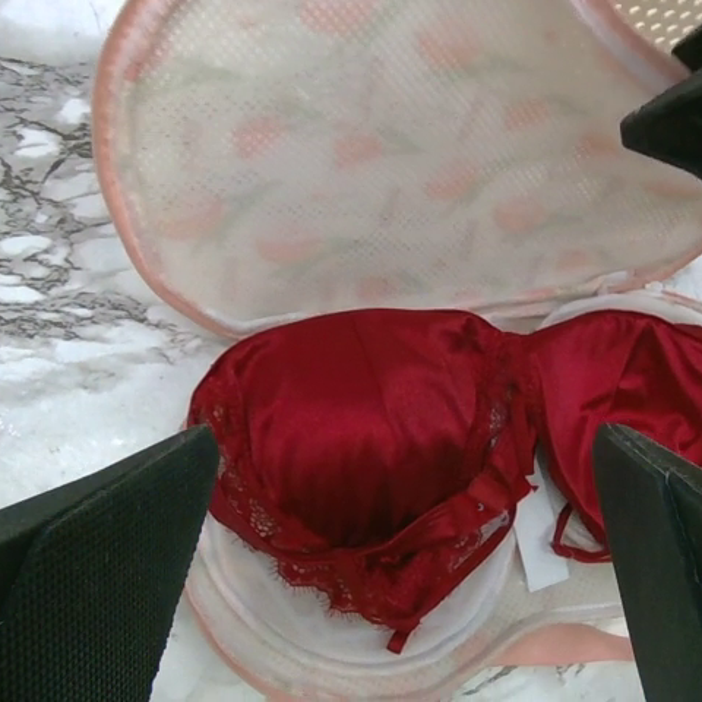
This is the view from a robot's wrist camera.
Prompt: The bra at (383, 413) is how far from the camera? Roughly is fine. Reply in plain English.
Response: 27 cm from the camera.

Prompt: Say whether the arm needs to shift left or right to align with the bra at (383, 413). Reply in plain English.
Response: I'd say left.

